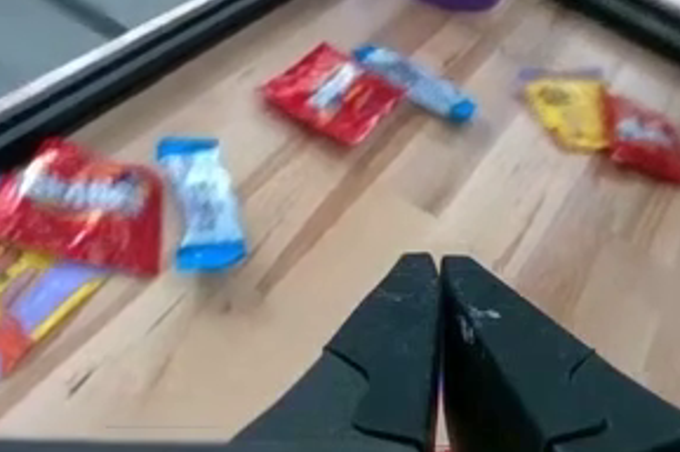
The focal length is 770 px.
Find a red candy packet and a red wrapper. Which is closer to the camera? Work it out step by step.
Red candy packet: pixel (648, 147), depth ≈ 54.2 cm
Red wrapper: pixel (325, 92), depth ≈ 48.2 cm
Compare the depths: 48.2 < 54.2
Closer to the camera: red wrapper
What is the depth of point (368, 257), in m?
0.405
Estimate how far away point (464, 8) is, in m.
0.626
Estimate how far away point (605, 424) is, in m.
0.061
